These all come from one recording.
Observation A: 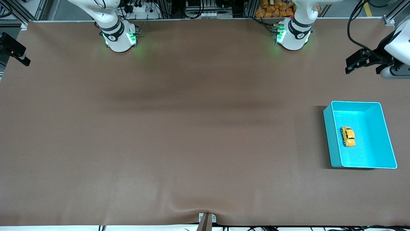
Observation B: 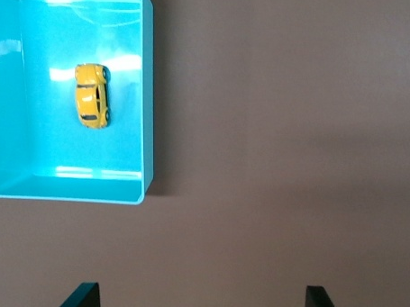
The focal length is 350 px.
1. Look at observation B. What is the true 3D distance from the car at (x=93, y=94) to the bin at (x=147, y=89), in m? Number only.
0.095
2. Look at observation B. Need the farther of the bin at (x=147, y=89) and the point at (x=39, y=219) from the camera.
point at (x=39, y=219)
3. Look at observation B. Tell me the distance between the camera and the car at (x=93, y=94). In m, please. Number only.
0.579
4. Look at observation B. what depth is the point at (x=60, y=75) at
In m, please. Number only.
0.609
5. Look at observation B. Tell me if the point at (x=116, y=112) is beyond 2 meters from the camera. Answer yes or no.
no
